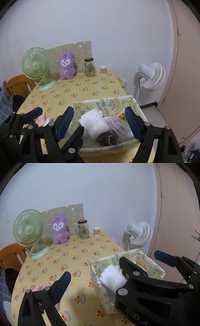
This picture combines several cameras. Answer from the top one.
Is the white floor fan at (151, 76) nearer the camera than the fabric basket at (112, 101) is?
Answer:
No
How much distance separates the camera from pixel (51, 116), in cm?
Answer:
~29.5 centimetres
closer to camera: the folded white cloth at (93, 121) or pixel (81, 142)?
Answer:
Pixel (81, 142)
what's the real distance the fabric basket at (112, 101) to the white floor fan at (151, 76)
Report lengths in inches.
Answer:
~22.2 inches
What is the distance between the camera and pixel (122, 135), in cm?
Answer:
~17.0 centimetres
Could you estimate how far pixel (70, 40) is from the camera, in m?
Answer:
~0.583 metres
